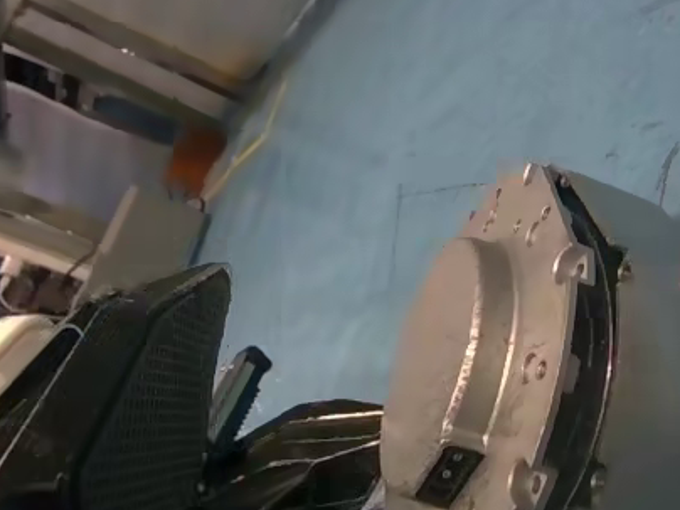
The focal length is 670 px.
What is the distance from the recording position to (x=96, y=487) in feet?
0.211

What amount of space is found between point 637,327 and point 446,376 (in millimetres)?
37

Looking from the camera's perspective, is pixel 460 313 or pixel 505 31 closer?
pixel 460 313

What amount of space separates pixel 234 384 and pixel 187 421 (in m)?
0.152

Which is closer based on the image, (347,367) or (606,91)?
(606,91)

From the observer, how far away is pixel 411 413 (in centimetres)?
14.0

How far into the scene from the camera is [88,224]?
3.327 feet

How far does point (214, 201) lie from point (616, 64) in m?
0.782

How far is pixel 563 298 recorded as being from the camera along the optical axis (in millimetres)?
108

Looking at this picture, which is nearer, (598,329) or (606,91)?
(598,329)

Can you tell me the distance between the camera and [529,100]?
25.7 centimetres

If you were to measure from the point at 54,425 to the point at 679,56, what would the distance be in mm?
189

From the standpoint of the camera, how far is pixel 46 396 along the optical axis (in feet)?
0.224

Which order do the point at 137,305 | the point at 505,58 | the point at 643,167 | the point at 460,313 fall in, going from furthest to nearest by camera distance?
the point at 505,58, the point at 643,167, the point at 460,313, the point at 137,305

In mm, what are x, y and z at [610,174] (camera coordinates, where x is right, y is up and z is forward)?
(81, 24, 194)

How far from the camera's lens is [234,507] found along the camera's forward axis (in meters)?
0.195

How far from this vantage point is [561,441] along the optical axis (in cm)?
10.6

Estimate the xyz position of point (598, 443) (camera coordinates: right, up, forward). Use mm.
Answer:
(41, -30, 105)

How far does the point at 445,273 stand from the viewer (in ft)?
0.486

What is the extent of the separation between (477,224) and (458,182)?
0.459 feet

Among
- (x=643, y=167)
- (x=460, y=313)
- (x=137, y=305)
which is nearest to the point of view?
(x=137, y=305)

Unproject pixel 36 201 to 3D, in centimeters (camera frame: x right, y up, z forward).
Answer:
(-44.9, 8.0, 101.6)

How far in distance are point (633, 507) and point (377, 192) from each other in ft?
0.925
